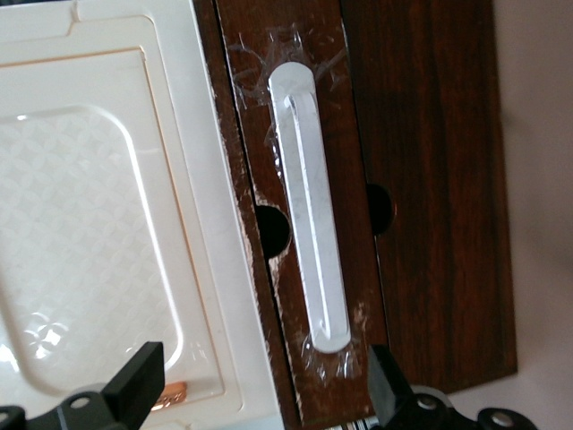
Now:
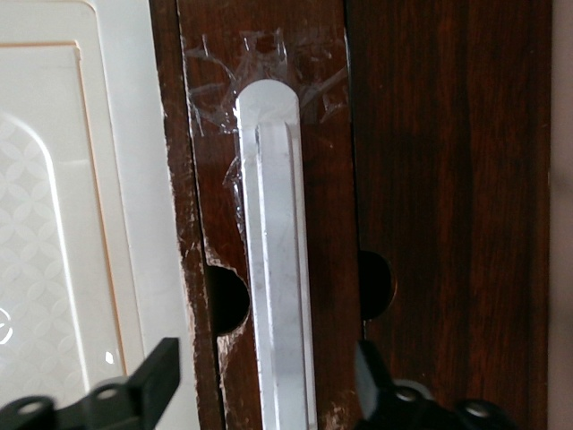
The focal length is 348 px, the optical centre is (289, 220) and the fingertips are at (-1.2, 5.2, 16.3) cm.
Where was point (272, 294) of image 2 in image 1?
[313, 213]
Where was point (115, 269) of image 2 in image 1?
[186, 218]
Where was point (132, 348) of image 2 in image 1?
[204, 278]
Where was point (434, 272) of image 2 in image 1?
[422, 195]
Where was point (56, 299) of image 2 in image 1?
[144, 246]
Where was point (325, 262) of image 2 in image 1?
[343, 194]
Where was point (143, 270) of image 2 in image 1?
[207, 216]
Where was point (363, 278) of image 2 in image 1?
[371, 204]
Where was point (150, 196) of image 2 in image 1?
[208, 159]
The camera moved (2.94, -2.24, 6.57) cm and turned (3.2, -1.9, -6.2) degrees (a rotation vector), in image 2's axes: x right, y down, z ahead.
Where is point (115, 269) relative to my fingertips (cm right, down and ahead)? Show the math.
Match in image 1: (186, 218)
Lens distortion: small
With the camera's turn undone = (186, 218) rotated by (-3.2, 1.9, 6.2) degrees = (198, 227)
Parallax in x = 198 - 115 = 83 px
Pixels from centre = 198 - 289 = -91 px
Depth = (focal length * move right - pixels from centre * move ahead) / parallax = (348 * 2.94 - (-91) * 6.57) / 83 = (1023.12 - (-597.87)) / 83 = 1620.99 / 83 = 19.5 cm
Right of the camera = (x - centre x) * depth / focal length = (115 - 289) * 19.5 / 348 = -9.8 cm
Down from the camera = (y - centre y) * depth / focal length = (269 - 220) * 19.5 / 348 = 2.7 cm
From the fingertips = (right, down, depth) - fingertips = (-9.8, 2.7, 19.5) - (-1.2, 5.2, 16.3) = (-8.6, -2.5, 3.2) cm
Would closing now pinch that exact spot? no
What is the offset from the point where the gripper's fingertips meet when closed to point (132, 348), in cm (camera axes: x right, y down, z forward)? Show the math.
Match in image 1: (204, 278)
Lens distortion: small
With the camera's turn undone = (204, 278) rotated by (-3.2, 1.9, 6.2) degrees = (209, 289)
Parallax in x = 209 - 132 = 77 px
Pixels from centre = 209 - 289 = -80 px
Depth = (focal length * move right - pixels from centre * move ahead) / parallax = (348 * 2.94 - (-80) * 6.57) / 77 = (1023.12 - (-525.6)) / 77 = 1548.72 / 77 = 20.1 cm
Right of the camera = (x - centre x) * depth / focal length = (132 - 289) * 20.1 / 348 = -9.1 cm
Down from the camera = (y - centre y) * depth / focal length = (348 - 220) * 20.1 / 348 = 7.4 cm
From the fingertips = (right, down, depth) - fingertips = (-9.1, 7.4, 20.1) - (-1.2, 5.2, 16.3) = (-7.9, 2.2, 3.8) cm
Would closing now pinch that exact spot? no
